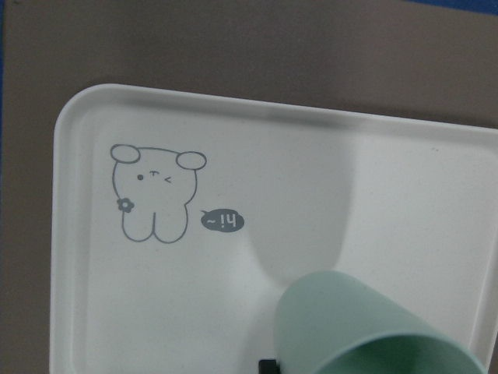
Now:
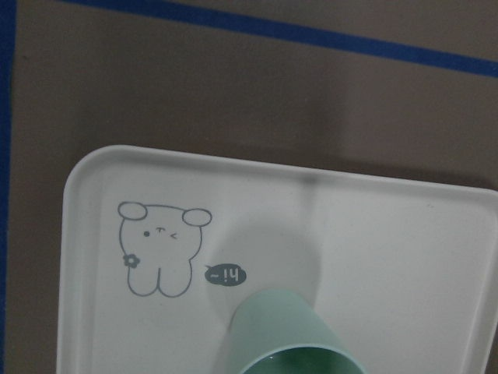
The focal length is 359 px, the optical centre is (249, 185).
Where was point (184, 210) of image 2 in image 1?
[177, 153]
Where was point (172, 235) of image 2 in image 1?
[166, 179]
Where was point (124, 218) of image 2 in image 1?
[116, 161]
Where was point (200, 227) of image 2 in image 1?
[195, 170]
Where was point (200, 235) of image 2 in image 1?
[195, 179]
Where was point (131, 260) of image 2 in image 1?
[125, 204]
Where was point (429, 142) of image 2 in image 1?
[432, 81]
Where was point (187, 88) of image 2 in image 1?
[179, 24]
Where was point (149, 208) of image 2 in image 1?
[142, 151]
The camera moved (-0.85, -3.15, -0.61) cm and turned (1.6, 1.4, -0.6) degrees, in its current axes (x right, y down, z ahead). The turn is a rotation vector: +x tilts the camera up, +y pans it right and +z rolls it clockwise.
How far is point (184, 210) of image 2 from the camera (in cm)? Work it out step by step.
Match in image 1: (177, 153)
Lens distortion: small
Without the rotation = (177, 153) rotated by (-1.6, -1.4, 0.6) degrees = (168, 162)
Disparity in y = 162 - 210 = -48 px
Pixels from centre = 162 - 185 = -23 px
Depth = (focal length × move down - pixels from centre × move ahead) / disparity = (359 × (-3.15) - (-23) × (-0.61)) / (-48) = (-1130.85 - 14.03) / (-48) = -1144.88 / (-48) = 23.9 cm
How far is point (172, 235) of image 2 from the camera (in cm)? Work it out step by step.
Match in image 1: (166, 179)
Lens distortion: small
Without the rotation = (166, 179) rotated by (-1.6, -1.4, 0.6) degrees = (157, 188)
Disparity in y = 188 - 235 = -47 px
Pixels from centre = 188 - 185 = 3 px
Depth = (focal length × move down - pixels from centre × move ahead) / disparity = (359 × (-3.15) - 3 × (-0.61)) / (-47) = (-1130.85 - (-1.83)) / (-47) = -1129.02 / (-47) = 24.0 cm
